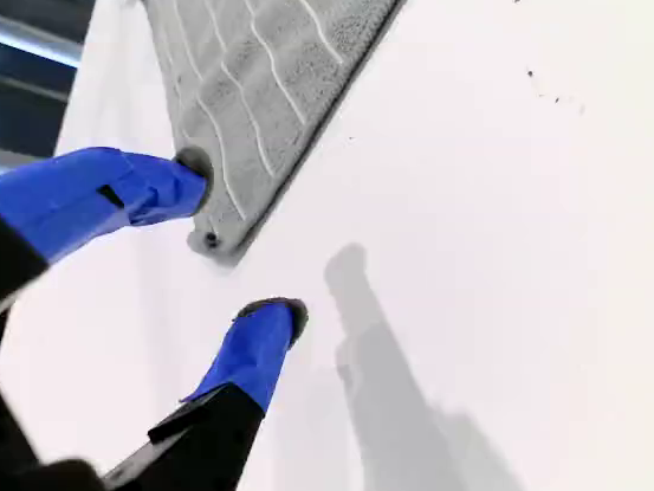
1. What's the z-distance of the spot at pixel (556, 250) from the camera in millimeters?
100 mm
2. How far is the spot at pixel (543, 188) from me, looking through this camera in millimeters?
104 mm
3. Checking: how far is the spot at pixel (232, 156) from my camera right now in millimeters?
225 mm
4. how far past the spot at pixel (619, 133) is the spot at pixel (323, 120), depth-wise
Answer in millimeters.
80 mm
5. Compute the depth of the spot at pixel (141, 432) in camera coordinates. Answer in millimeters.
268 mm
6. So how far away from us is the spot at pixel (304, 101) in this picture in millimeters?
181 mm
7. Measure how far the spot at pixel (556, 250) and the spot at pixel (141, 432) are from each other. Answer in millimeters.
235 mm
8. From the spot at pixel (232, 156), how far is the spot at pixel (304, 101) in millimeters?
56 mm
